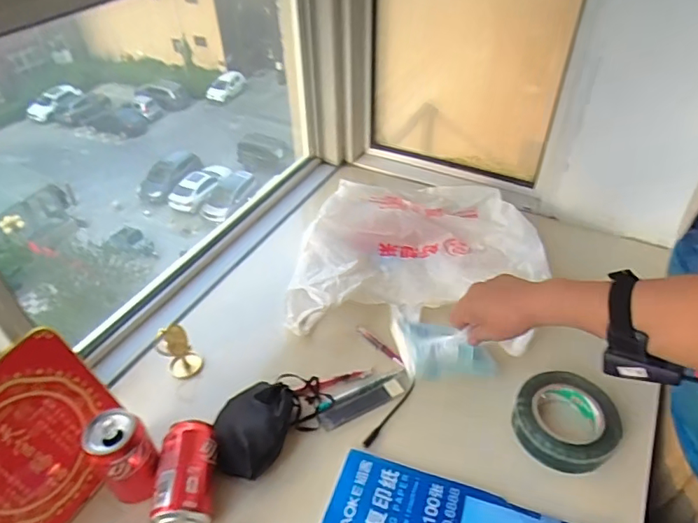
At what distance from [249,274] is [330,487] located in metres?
0.49

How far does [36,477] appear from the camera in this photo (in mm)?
557

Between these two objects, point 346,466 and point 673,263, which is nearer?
point 346,466

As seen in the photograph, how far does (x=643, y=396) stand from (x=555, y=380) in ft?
0.34

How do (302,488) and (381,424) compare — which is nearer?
(302,488)

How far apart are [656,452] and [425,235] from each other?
0.47 meters

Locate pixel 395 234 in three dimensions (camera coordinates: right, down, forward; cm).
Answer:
(8.3, -4.8, 91.2)

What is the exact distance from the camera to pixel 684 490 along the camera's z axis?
60.7 cm

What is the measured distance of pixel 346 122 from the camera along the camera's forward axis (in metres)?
1.07

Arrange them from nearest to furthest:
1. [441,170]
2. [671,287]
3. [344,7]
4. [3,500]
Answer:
[671,287] < [3,500] < [344,7] < [441,170]

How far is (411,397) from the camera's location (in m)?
0.68

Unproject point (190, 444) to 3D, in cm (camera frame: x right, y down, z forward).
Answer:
(-18.3, 21.1, 58.6)

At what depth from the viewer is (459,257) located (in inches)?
33.69

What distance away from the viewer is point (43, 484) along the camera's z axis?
1.849ft

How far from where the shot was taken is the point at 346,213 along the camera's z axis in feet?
3.15

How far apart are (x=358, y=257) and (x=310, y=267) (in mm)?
86

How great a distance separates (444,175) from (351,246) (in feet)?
0.94

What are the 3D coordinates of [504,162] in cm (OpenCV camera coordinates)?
(64.0, -40.8, 209.2)

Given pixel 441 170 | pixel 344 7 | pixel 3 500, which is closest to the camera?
pixel 3 500

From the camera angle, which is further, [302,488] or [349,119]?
[349,119]

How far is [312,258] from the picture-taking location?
0.88 meters

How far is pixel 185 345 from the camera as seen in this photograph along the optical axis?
72.3cm

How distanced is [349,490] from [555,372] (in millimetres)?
312
